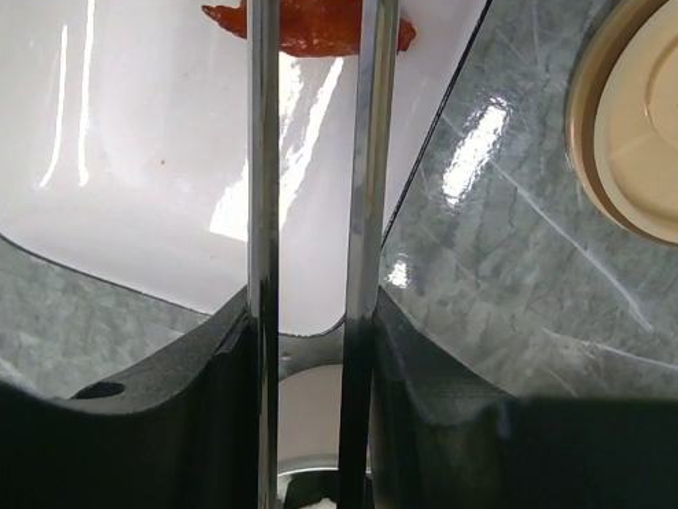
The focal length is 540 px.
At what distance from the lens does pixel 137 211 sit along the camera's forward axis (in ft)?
0.712

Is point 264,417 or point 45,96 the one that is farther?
point 45,96

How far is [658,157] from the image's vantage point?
0.645 feet

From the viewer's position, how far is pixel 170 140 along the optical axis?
0.677 feet

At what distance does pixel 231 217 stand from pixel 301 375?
0.092 m

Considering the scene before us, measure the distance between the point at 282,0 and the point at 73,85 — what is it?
0.089m

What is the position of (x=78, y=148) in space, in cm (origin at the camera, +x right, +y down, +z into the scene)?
(-10.2, -4.2, 20.8)

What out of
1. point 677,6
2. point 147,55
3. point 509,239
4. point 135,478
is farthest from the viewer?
point 509,239

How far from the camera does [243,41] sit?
0.185 metres

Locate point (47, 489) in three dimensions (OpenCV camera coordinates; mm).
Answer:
(-22, 17, 40)

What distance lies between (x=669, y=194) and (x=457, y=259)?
0.282 ft

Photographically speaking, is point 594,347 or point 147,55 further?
point 594,347

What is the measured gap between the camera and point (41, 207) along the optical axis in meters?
0.206

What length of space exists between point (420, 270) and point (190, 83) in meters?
0.125

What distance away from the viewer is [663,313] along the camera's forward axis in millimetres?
244

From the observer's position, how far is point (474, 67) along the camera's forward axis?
0.194 m

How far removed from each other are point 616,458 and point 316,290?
0.616 feet

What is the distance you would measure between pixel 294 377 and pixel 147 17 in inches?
6.85

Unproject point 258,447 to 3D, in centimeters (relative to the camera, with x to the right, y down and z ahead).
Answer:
(-1.7, 4.0, 11.3)

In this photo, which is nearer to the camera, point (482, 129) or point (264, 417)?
point (264, 417)

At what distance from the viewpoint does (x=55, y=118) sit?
0.200m

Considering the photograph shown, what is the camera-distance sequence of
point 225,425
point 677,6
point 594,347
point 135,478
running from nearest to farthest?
point 135,478
point 225,425
point 677,6
point 594,347

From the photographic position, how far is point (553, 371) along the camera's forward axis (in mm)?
267
